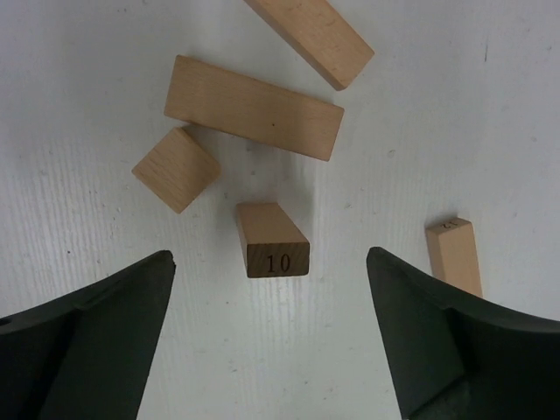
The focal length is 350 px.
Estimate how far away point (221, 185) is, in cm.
19.6
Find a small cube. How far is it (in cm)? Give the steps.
Position in the image: (178, 170)
Opposite edges: (155, 194), (200, 147)
Size in the image = √((200 − 155)² + (194 − 147)²) = 65 px
Actual size ≈ 3.1 cm
Depth = focal length × actual size ÷ size in the image = 350 × 3.1 ÷ 65 = 16.7 cm
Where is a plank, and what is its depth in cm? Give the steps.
Position in the image: (216, 98)
Opposite edges: (169, 84), (337, 132)
Size in the image = √((337 − 169)² + (132 − 84)²) = 175 px
Actual size ≈ 8.8 cm
Depth = focal length × actual size ÷ size in the image = 350 × 8.8 ÷ 175 = 17.6 cm
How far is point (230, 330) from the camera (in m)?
0.218
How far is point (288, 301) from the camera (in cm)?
22.0
